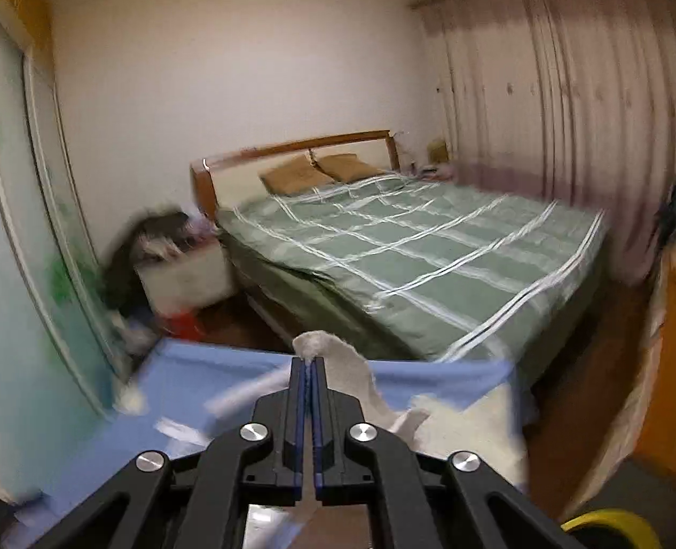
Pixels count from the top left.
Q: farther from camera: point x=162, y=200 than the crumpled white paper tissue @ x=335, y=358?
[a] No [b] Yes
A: b
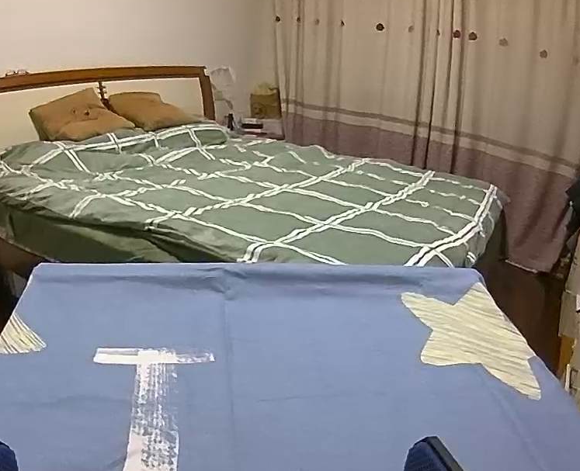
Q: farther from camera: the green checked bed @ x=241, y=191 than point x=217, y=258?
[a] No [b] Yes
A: b
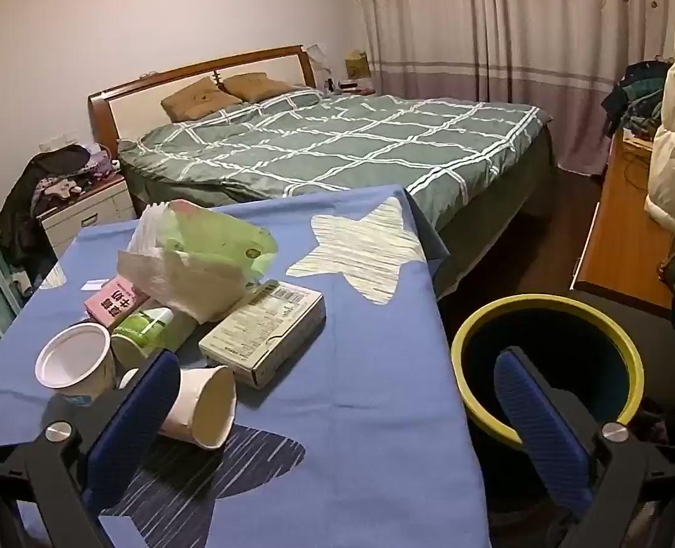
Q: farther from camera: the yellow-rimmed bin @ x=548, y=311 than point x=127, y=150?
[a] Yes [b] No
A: b
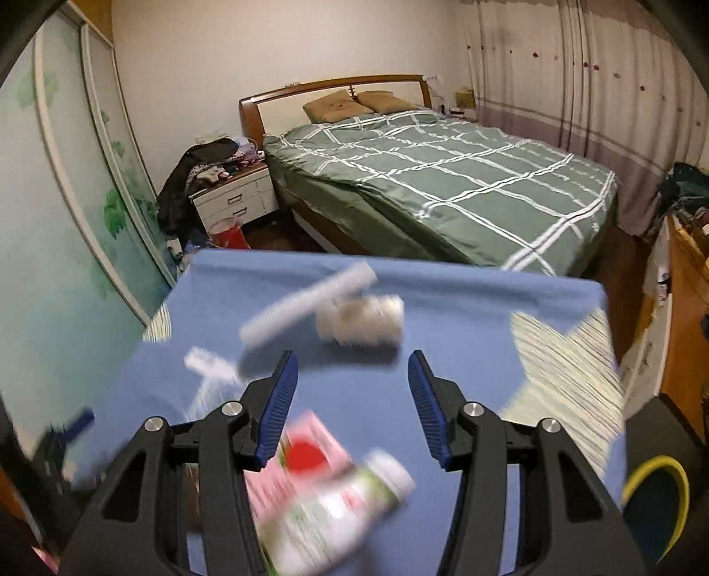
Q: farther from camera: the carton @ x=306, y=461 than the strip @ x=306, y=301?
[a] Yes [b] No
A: b
